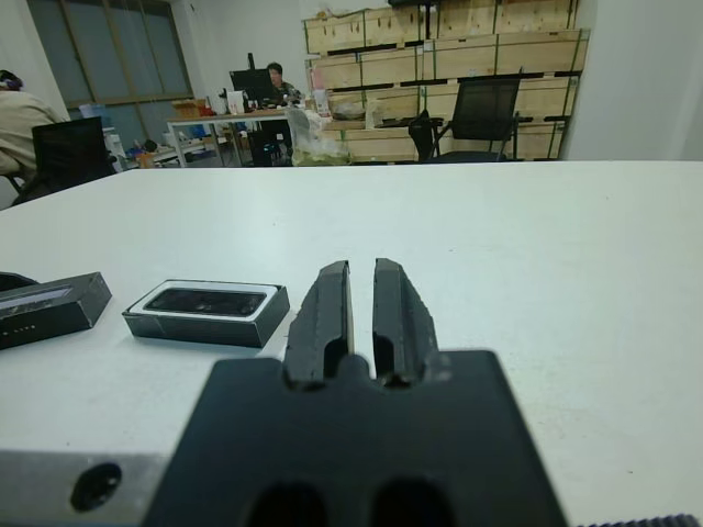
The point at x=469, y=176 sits 58.4 centimeters from the camera.
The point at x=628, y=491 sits 13.1 centimeters from the camera.
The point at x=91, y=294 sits 26.9 centimeters from the camera.
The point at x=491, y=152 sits 224.3 centimeters from the camera.
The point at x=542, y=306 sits 24.3 centimeters from the camera.
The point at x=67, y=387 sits 20.4 centimeters from the camera.
